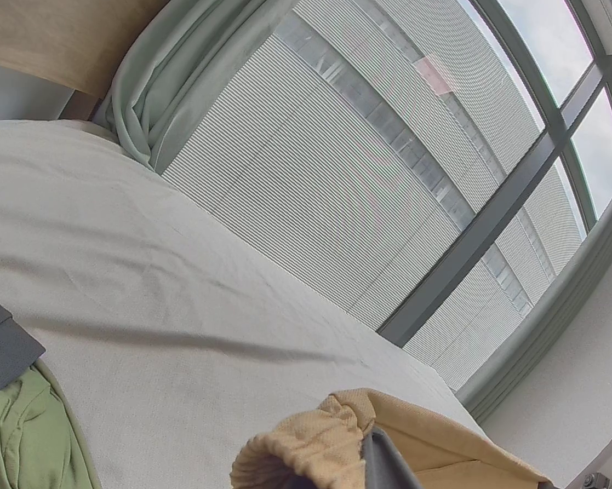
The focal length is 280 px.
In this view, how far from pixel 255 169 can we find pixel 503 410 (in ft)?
7.16

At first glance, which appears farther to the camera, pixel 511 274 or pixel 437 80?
pixel 511 274

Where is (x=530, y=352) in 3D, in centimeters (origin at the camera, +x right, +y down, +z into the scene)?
(148.0, 69.5, 143.7)

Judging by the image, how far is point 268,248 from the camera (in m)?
1.17

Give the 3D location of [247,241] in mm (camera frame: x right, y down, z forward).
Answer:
(-234, -15, 1141)

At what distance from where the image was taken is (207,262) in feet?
2.06

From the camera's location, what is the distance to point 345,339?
0.85 meters

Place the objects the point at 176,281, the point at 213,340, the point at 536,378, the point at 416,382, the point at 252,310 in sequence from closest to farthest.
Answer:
the point at 213,340 → the point at 176,281 → the point at 252,310 → the point at 416,382 → the point at 536,378

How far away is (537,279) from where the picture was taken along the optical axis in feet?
4.77

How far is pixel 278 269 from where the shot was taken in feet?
3.44

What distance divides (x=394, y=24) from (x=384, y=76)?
0.24 m

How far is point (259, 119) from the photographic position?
102.2 centimetres

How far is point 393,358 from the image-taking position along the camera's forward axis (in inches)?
41.47

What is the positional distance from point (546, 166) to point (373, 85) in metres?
1.07

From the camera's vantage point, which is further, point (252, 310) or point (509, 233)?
point (509, 233)

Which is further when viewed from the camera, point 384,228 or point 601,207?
point 601,207

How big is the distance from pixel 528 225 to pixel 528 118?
24.61 inches

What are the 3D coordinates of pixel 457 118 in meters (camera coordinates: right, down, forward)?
(0.694, -0.616, 1.180)

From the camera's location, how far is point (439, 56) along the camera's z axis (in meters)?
1.07

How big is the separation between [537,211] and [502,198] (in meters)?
0.30

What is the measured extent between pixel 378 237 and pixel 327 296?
1.190 ft

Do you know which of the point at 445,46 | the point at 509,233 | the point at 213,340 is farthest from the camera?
the point at 509,233

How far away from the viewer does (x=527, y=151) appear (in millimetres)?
1325
